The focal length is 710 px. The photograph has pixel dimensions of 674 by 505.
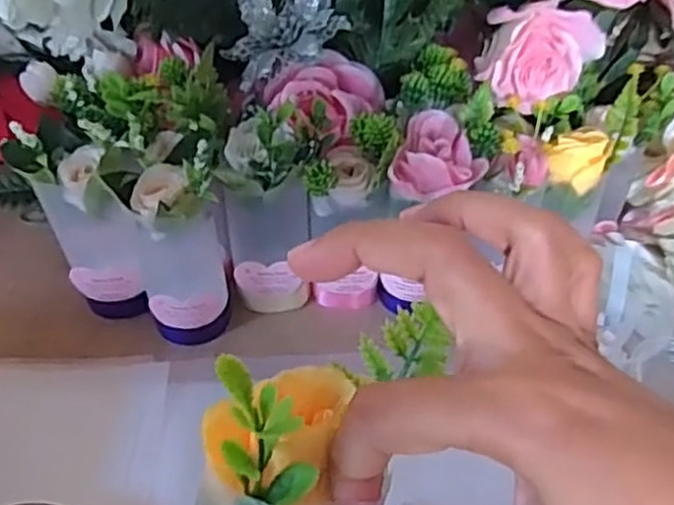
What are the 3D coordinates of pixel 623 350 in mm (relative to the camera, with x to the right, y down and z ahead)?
(198, 68, 473)

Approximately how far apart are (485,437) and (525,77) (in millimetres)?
336

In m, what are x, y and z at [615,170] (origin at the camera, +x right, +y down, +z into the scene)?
(0.205, -0.060, 0.506)

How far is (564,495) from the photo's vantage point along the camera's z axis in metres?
0.170

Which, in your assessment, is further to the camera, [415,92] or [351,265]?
[415,92]

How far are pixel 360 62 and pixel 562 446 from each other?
0.383 meters

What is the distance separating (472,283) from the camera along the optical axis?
190 millimetres

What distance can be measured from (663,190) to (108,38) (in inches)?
15.98

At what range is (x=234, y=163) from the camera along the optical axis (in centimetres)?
44.9

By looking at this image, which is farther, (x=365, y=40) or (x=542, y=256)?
(x=365, y=40)

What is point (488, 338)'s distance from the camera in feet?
0.621

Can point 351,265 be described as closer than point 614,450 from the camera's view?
No

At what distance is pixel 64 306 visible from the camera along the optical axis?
53.7cm

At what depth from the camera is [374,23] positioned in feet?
1.610

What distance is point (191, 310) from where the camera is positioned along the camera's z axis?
48.4 cm

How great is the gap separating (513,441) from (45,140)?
38.7 cm

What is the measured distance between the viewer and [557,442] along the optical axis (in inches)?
6.71

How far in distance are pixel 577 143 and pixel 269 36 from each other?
0.221m

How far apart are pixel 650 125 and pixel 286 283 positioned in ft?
0.938

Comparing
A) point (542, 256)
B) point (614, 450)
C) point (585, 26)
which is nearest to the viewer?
point (614, 450)

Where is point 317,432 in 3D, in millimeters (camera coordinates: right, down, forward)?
(-5, 50, 199)

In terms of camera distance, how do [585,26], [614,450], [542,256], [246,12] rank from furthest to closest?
[246,12]
[585,26]
[542,256]
[614,450]

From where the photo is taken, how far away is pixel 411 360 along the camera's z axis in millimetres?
223
